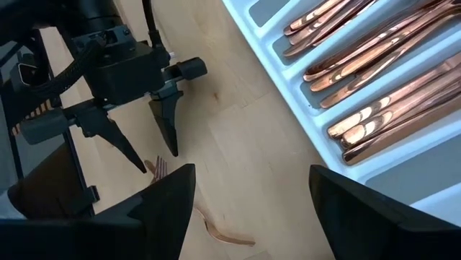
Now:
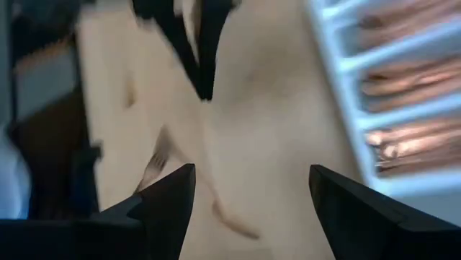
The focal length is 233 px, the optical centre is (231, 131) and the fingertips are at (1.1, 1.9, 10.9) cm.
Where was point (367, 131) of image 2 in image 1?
[328, 125]
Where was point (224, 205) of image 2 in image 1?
[216, 222]
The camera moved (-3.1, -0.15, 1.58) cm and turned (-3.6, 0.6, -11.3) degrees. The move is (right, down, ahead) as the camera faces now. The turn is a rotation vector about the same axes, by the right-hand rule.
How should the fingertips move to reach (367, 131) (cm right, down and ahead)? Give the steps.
Same point in image 1: (328, 125)
Lens distortion: small
Without the rotation = (328, 125) rotated by (3.6, -0.6, 11.3) degrees = (326, 129)
Shift in x = 326 - 367 = -41 px
Pixels from centre = 326 - 231 = 95 px
Depth = (focal length × move right - pixels from centre × move ahead) / shift = (233 × (-3.1) - 95 × 1.58) / (-41) = (-722.3 - 150.1) / (-41) = -872.4 / (-41) = 21.3 cm
Right of the camera ≈ 12.6 cm
Down from the camera ≈ 0.0 cm
From the fingertips = (right, down, depth) - fingertips = (12.6, 0.0, 21.3) - (1.1, 1.9, 10.9) = (11.5, -1.9, 10.4) cm
Between the fingers? no
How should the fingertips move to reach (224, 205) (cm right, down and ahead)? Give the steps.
Same point in image 1: (216, 222)
Lens distortion: small
Without the rotation = (216, 222) rotated by (3.6, -0.6, 11.3) degrees = (198, 201)
Shift in x = 198 - 224 = -26 px
Pixels from centre = 198 - 231 = -33 px
Depth = (focal length × move right - pixels from centre × move ahead) / shift = (233 × (-3.1) - (-33) × 1.58) / (-26) = (-722.3 - (-52.14)) / (-26) = -670.16 / (-26) = 25.8 cm
Right of the camera = (x - centre x) × depth / focal length = (224 - 231) × 25.8 / 233 = -0.8 cm
Down from the camera = (y - centre y) × depth / focal length = (205 - 131) × 25.8 / 233 = 8.2 cm
From the fingertips = (right, down, depth) - fingertips = (-0.8, 8.2, 25.8) - (1.1, 1.9, 10.9) = (-1.9, 6.3, 14.9) cm
Between the fingers? no
